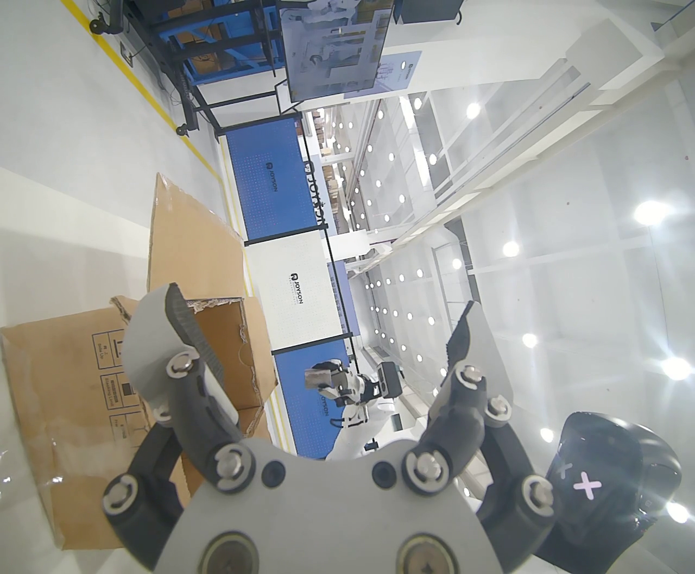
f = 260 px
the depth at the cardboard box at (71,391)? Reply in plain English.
Looks like 0.7 feet.
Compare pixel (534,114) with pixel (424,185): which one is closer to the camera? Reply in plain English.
Pretty sure it's pixel (534,114).
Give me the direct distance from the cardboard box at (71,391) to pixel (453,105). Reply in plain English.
My estimate is 17.8 feet.
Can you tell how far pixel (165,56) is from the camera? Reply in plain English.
5.9 feet from the camera.
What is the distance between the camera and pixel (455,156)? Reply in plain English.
Looks like 14.3 feet.
